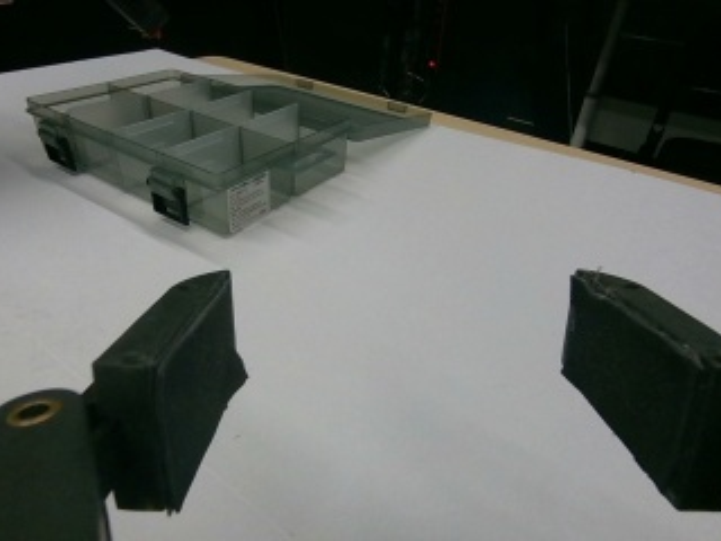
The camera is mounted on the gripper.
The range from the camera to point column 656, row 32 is 134.7 cm.
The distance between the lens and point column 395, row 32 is 187.7 cm.
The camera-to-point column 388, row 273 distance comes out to 26.9 cm.
